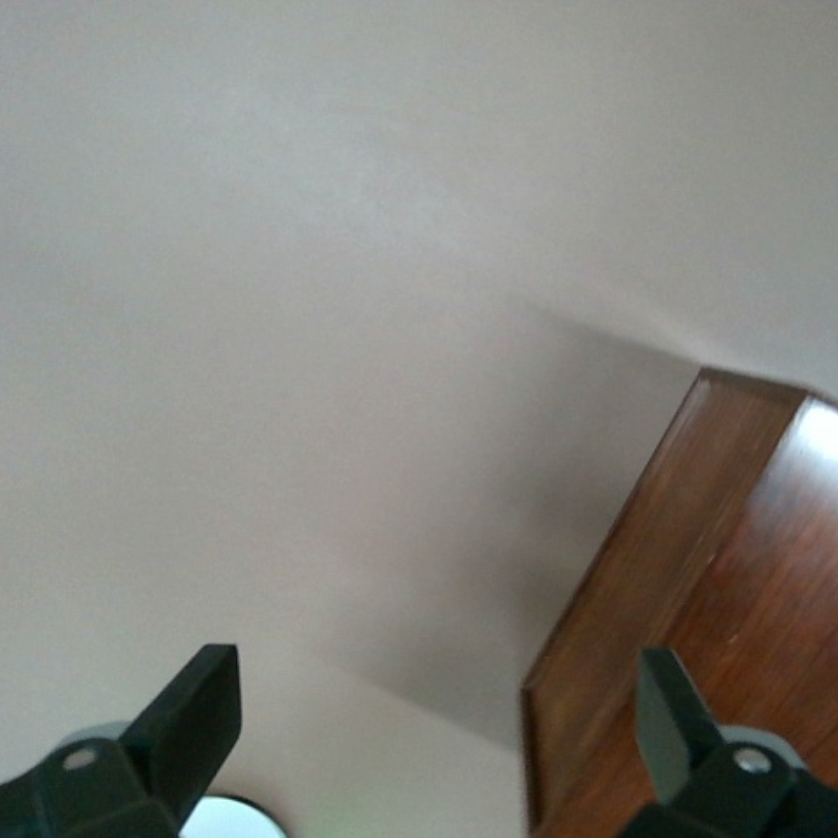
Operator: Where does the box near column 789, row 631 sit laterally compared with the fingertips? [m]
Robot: 0.196 m right
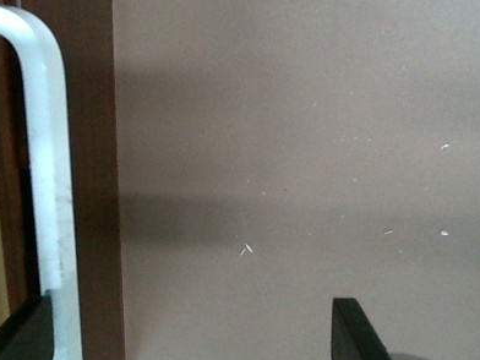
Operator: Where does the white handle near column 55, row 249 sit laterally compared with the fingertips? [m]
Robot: 0.041 m left
